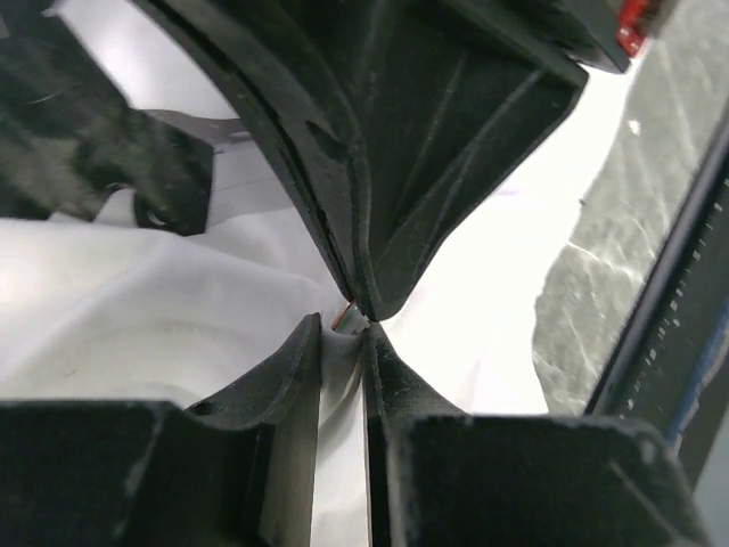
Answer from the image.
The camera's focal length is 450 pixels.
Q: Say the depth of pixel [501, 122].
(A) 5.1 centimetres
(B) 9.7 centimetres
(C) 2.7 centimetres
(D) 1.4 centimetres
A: B
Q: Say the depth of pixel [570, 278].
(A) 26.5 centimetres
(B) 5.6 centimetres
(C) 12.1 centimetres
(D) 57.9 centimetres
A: A
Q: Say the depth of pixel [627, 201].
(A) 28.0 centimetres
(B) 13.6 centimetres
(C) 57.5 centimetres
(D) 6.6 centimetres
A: A
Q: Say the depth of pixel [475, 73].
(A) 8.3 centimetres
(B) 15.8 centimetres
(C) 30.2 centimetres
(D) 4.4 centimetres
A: A
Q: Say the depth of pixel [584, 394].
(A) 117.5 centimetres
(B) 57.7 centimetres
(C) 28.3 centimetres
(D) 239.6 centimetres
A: C
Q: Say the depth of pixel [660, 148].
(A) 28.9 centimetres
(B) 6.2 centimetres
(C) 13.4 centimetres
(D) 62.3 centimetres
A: A
